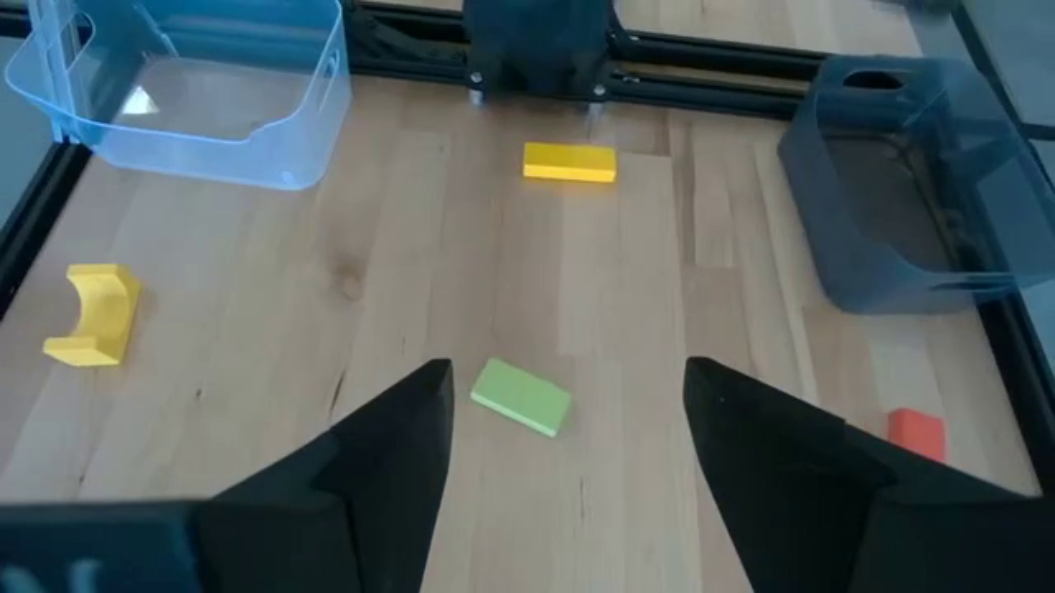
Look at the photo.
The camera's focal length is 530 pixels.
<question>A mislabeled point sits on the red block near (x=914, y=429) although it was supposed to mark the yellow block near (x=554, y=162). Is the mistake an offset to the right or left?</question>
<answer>right</answer>
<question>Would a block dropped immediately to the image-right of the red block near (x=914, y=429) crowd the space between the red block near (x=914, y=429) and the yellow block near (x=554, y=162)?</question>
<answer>no</answer>
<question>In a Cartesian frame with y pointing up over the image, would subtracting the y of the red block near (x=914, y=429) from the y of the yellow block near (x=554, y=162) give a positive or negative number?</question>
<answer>positive</answer>
